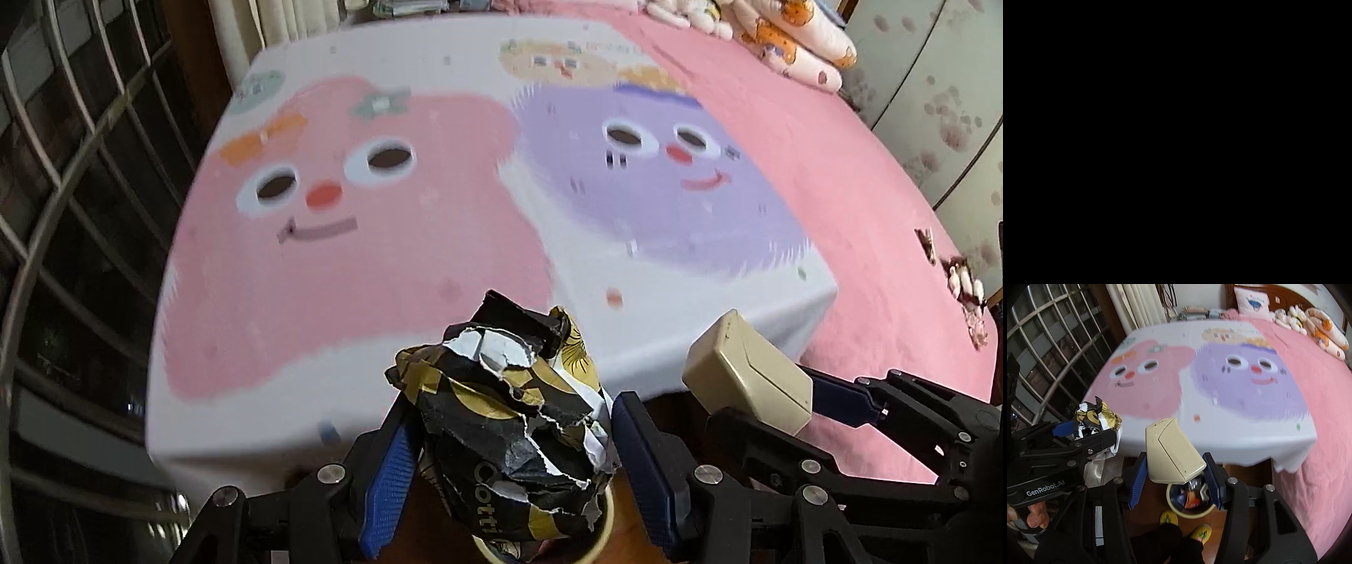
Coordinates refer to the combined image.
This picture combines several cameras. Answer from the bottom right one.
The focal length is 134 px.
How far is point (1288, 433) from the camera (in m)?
0.198
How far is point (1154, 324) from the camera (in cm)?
85.0
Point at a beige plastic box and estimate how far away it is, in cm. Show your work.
Pixel: (1173, 452)
Opposite edges: (1147, 467), (1188, 440)
Apparent size = √((1188 − 1147)² + (467 − 440)²) = 49 px
Actual size ≈ 4.2 cm
Distance from the camera = focal length × actual size / apparent size = 134 × 4.2 / 49 = 11.5 cm
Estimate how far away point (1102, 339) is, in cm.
69.1
